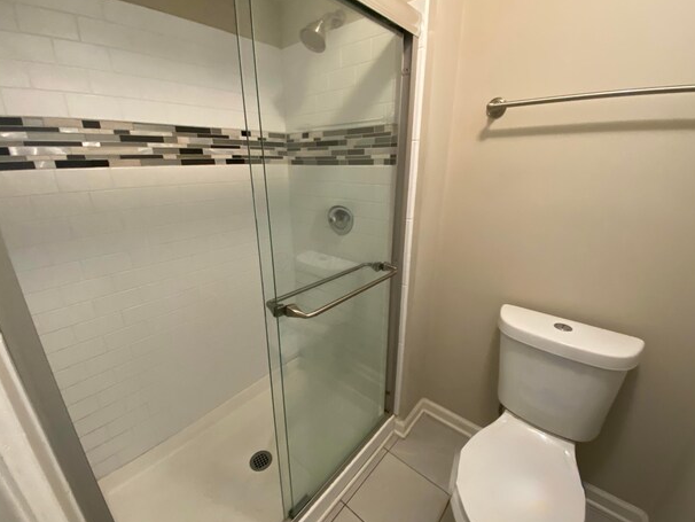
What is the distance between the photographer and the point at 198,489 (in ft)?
4.41

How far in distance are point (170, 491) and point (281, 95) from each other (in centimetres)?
174

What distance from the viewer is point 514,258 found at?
4.10ft

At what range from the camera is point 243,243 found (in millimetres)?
1672

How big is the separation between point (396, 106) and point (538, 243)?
2.52ft

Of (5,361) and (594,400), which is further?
(594,400)

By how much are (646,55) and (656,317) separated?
2.67ft

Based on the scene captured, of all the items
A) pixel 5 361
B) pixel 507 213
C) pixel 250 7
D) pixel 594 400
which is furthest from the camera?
pixel 507 213

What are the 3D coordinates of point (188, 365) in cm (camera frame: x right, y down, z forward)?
(-82, 54, 153)

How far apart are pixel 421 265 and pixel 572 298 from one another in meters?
0.58

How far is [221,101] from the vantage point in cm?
142

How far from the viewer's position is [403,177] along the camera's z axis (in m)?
1.20

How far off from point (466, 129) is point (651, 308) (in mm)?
906

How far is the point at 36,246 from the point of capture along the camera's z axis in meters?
1.03

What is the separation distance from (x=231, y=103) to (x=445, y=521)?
2.06 meters

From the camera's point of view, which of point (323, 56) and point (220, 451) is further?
point (220, 451)

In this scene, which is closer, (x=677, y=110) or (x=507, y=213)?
(x=677, y=110)

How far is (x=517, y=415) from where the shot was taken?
1.17 meters

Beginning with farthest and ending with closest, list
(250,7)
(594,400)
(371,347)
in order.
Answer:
(371,347) > (594,400) > (250,7)

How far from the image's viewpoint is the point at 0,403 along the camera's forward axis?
36 cm

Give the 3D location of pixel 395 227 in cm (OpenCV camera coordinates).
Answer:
(20, -14, 129)

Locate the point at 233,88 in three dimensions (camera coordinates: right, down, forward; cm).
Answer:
(-55, -83, 145)

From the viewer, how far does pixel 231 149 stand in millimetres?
1508
